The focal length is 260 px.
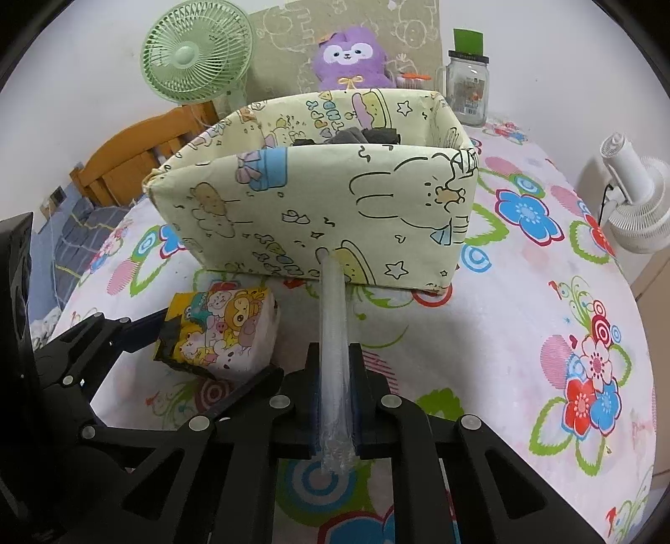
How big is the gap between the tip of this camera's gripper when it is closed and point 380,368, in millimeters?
29

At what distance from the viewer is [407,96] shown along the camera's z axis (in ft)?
0.566

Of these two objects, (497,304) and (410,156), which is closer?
(410,156)

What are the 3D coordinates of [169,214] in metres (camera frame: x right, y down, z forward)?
(-0.107, -0.047, 0.140)

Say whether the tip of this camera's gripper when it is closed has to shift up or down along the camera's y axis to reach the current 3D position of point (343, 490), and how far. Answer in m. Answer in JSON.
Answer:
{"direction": "down", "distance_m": 0.067}

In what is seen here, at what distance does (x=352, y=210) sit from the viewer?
0.115m

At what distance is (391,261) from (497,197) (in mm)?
174

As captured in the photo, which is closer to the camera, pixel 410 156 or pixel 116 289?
pixel 410 156

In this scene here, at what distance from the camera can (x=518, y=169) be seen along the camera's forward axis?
0.246m

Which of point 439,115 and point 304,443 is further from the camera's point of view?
point 439,115

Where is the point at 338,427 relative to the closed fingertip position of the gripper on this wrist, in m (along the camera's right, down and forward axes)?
(0.001, 0.012, -0.050)

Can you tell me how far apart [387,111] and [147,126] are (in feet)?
2.516

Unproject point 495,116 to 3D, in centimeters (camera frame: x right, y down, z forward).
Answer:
(35.2, -36.8, 38.3)

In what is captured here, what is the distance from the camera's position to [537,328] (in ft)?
0.431

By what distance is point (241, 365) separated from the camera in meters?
0.116

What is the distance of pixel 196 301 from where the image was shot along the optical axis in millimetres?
141

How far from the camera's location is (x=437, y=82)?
33.6 cm

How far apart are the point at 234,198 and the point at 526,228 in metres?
0.238

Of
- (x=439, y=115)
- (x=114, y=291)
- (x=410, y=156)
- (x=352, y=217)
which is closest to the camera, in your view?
(x=410, y=156)

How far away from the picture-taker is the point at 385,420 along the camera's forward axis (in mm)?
73

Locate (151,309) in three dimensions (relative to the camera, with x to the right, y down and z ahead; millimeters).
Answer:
(-166, 21, 193)

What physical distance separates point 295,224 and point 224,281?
9.6cm

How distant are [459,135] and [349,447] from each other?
142 millimetres

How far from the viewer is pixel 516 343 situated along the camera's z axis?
13.0cm

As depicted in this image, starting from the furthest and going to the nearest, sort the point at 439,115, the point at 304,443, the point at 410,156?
the point at 439,115
the point at 410,156
the point at 304,443

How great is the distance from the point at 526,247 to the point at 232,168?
0.222m

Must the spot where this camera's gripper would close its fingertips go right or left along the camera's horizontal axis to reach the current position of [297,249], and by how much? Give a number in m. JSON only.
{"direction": "left", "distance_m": 0.022}
